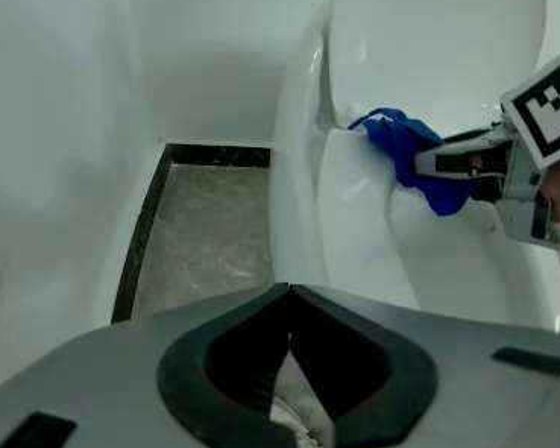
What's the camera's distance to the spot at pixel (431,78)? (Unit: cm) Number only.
24.1

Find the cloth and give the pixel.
(408,149)

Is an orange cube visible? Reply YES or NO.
NO

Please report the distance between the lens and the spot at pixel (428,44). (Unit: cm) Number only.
20.8

